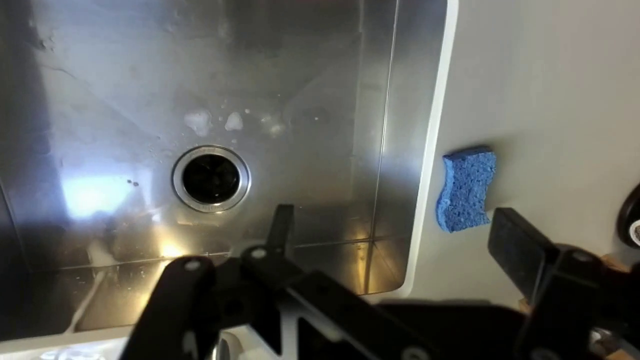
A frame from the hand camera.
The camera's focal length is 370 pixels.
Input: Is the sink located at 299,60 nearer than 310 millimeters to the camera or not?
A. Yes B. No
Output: B.
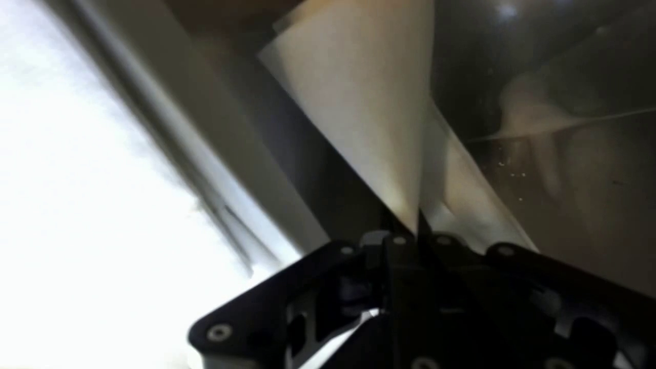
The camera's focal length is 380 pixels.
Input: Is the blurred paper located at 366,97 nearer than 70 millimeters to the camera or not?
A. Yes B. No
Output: B.
